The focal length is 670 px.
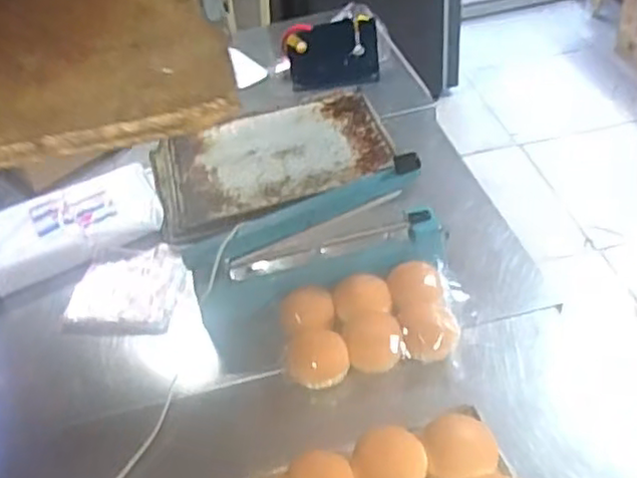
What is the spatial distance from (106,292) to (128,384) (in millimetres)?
159

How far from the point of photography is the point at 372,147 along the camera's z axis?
4.465 feet

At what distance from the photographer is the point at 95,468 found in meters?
1.032

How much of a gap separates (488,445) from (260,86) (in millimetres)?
1147

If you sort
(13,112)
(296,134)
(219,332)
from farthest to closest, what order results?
1. (296,134)
2. (219,332)
3. (13,112)

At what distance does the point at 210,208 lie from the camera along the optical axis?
1285 millimetres

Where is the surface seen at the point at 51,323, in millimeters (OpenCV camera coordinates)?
(-472, 150, 1170)

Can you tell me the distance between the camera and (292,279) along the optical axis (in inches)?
43.50

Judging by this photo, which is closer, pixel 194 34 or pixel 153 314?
pixel 194 34

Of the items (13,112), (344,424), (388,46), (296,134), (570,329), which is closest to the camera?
(13,112)

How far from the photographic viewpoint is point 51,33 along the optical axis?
0.928ft

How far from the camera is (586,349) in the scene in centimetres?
192.7

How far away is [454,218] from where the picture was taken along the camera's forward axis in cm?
126.4

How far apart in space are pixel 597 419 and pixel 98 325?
1.313 m

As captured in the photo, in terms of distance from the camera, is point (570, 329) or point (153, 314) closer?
point (153, 314)

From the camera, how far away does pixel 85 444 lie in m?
1.044

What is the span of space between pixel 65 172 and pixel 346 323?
72.8cm

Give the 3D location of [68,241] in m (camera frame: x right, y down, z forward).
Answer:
(-0.457, 0.005, 1.206)

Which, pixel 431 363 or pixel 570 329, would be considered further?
pixel 570 329

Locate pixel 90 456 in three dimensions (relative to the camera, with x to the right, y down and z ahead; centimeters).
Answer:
(-35.4, 33.7, 103.7)

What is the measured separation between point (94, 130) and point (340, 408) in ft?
2.667

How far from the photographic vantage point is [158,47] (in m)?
0.258

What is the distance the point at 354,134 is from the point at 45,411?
790mm
